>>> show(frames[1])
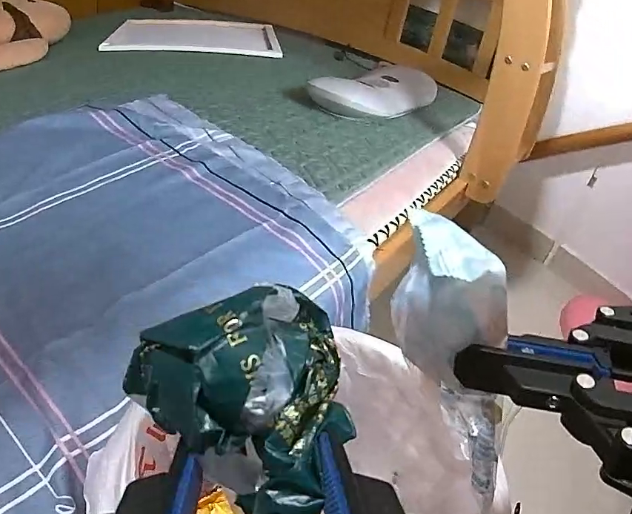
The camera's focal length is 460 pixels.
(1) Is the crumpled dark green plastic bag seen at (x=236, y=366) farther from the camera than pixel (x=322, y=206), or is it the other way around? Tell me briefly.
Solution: Pixel (x=322, y=206).
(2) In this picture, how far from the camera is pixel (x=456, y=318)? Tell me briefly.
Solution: The depth is 0.164 meters.
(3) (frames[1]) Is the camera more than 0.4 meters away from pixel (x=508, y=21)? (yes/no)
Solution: Yes
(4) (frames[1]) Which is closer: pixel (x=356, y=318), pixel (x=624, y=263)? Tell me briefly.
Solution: Pixel (x=356, y=318) is closer.
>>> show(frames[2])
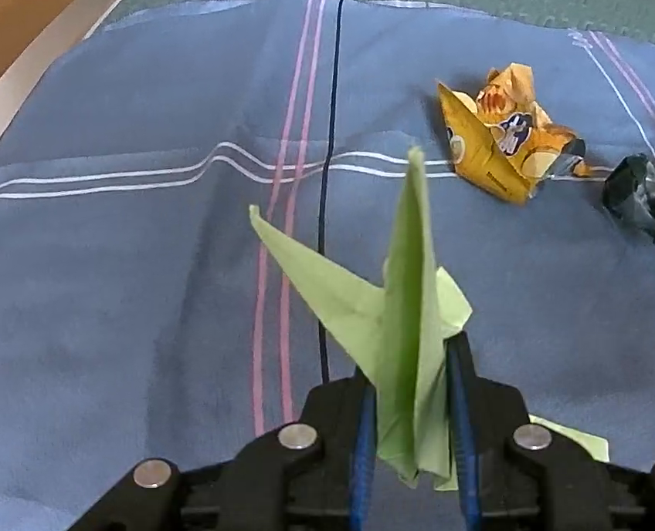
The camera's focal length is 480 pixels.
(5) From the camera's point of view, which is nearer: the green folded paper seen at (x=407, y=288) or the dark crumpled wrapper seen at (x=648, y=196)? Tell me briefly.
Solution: Looks like the green folded paper.
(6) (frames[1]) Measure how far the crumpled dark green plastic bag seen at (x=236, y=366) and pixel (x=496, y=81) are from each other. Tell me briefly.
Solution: Just about 0.822 meters.
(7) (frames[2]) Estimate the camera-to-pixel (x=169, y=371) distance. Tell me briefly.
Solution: Approximately 0.236 meters.
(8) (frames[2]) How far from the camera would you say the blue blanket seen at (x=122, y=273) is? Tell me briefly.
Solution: Around 0.275 meters.
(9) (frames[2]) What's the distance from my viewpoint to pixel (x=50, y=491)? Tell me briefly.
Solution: 0.196 meters.
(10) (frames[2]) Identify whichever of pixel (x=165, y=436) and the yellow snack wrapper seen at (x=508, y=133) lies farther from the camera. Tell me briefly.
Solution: The yellow snack wrapper seen at (x=508, y=133), I'd say.
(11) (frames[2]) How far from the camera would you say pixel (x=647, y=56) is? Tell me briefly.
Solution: Looks like 0.452 meters.
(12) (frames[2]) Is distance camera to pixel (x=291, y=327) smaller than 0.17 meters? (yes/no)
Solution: No
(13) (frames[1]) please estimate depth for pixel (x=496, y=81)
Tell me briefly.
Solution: 0.752 meters or so.
